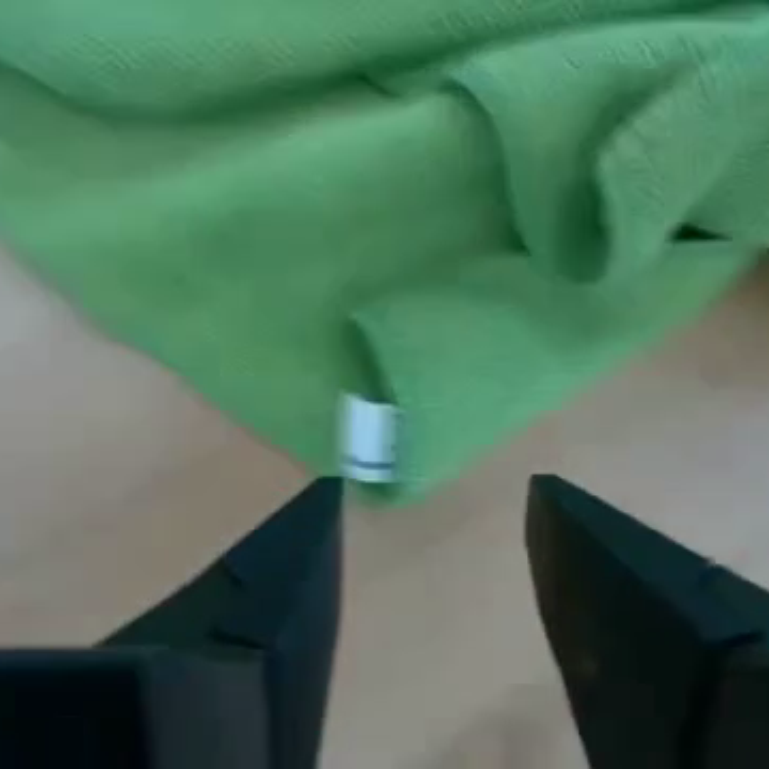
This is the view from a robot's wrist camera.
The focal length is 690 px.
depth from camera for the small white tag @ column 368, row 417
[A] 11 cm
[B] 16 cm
[B]
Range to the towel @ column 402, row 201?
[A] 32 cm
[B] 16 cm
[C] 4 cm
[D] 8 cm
[B]
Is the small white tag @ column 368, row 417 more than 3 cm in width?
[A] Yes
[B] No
[B]
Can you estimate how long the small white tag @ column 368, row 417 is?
2 cm.
